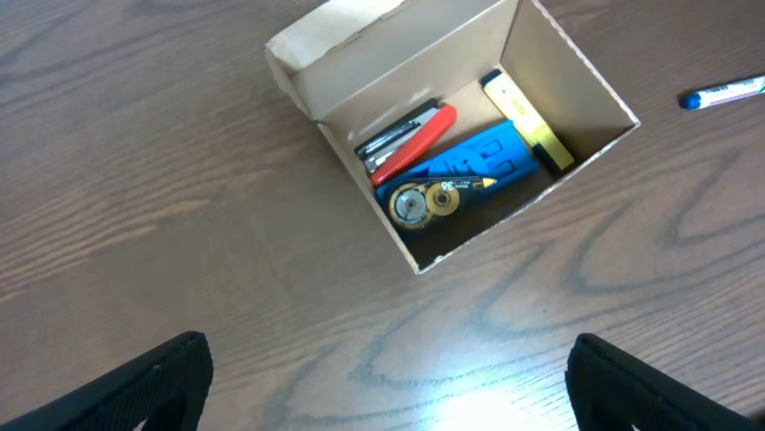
From the end effector's own viewpoint, up or down to point at the blue-capped marker?
Answer:
up
In this wrist-cam shot, is the blue-capped marker right of the fingers?
Answer:
yes
find the forward offset of the blue-capped marker from the fingertips along the tool axis
[centimeters]
Answer:
29.7 cm
